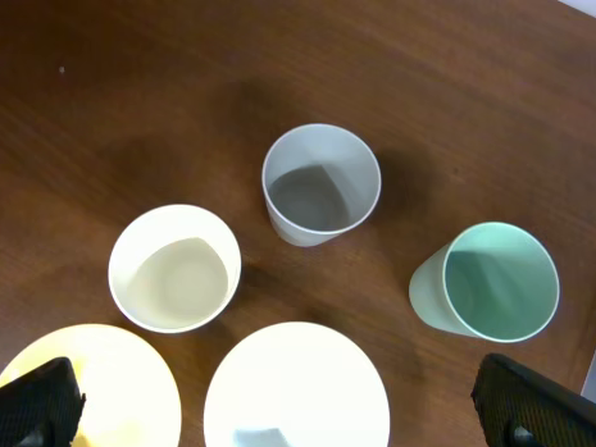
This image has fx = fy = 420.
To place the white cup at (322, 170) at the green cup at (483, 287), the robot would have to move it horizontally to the right in the image.
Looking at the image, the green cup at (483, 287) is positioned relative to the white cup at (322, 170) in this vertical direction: down.
